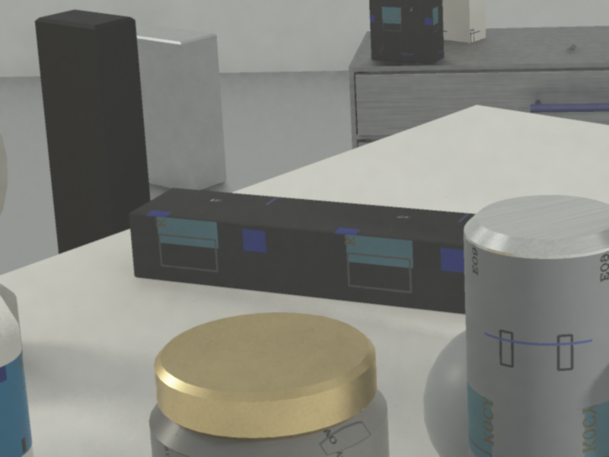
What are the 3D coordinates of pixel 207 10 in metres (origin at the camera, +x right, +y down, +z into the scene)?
(-0.254, -0.571, 4.368)

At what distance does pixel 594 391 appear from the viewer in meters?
0.518

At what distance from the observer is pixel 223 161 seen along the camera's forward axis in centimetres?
342.1

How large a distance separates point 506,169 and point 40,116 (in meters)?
3.120

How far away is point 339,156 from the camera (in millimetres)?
1098

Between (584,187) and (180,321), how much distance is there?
0.299 meters

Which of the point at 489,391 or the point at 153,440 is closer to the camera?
the point at 153,440

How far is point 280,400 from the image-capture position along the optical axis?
18.41 inches

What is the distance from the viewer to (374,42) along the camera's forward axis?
2.269 metres

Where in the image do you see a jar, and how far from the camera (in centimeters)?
(269, 390), 47.0 centimeters

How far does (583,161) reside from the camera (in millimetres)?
1058

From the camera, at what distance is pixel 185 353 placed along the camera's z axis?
498 mm

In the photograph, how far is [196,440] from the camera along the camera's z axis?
479mm

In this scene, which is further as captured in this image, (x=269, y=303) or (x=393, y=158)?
(x=393, y=158)

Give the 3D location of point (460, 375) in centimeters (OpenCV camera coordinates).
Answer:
(5.7, 5.4, 61.0)

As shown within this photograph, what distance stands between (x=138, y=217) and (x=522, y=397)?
1.297 feet

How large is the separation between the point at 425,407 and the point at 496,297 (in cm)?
12.3
